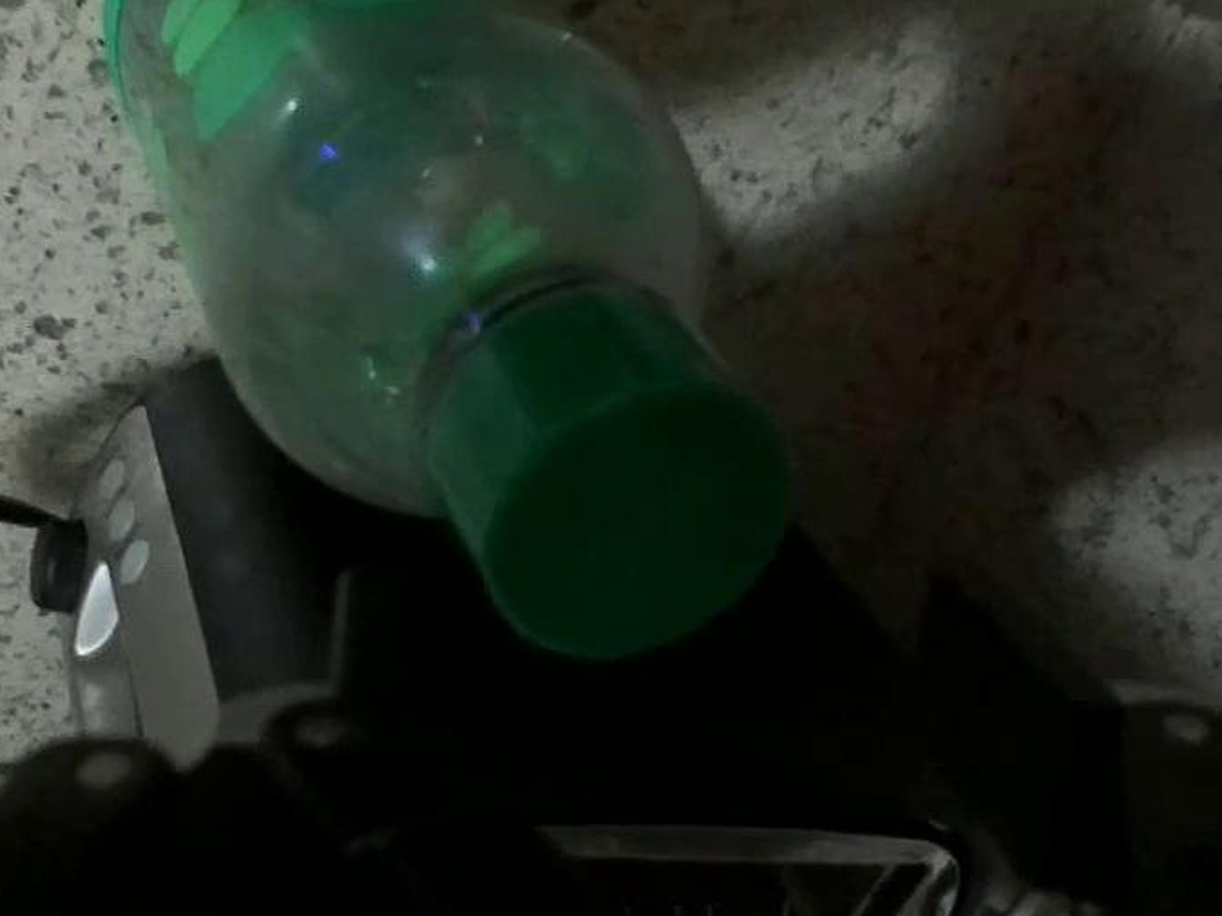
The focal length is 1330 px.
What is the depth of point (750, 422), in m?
0.158
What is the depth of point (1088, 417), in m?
0.468
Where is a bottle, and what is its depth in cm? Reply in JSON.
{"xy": [419, 167], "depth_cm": 18.6}
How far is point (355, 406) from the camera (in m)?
0.189
